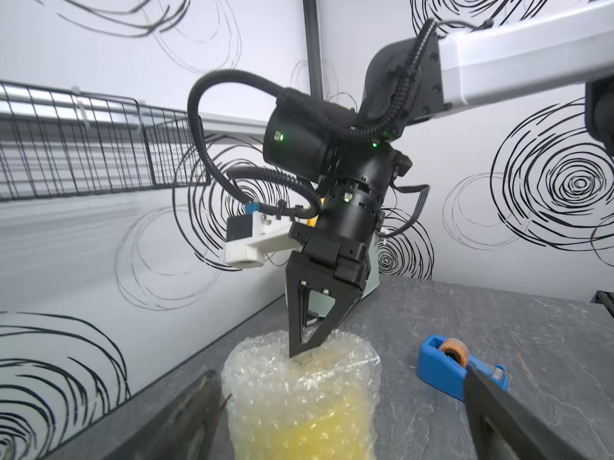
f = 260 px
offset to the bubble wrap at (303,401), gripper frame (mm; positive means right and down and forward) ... [-25, 86, 44]
